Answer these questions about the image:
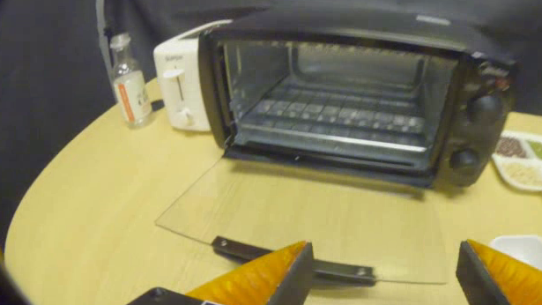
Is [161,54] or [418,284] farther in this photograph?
[161,54]

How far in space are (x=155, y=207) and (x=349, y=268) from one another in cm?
26.4

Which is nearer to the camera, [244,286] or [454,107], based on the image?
[244,286]

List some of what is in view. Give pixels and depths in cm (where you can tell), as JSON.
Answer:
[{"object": "small white dish", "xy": [524, 249], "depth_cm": 17.4}, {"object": "white toaster", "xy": [181, 85], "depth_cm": 42.6}, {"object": "small glass bottle", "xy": [129, 82]}, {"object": "black toaster oven", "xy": [355, 93], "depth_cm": 45.6}]

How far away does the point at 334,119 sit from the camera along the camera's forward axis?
0.391 m

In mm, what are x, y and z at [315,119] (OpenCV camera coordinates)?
(61, -53, 392)

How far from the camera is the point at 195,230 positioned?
0.314m

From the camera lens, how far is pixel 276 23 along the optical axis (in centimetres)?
29.4

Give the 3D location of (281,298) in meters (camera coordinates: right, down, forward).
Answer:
(-0.002, 0.067, 0.103)

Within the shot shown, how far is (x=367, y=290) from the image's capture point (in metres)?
0.220

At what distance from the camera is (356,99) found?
0.441 meters

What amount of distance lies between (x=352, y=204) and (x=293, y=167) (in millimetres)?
89

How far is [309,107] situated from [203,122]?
7.06 inches

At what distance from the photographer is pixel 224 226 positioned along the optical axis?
1.031 ft

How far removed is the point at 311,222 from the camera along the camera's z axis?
0.303 m

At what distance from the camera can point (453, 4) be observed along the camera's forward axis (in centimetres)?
42.0

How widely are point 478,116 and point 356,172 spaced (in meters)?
0.159

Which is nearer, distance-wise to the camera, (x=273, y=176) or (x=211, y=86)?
(x=211, y=86)
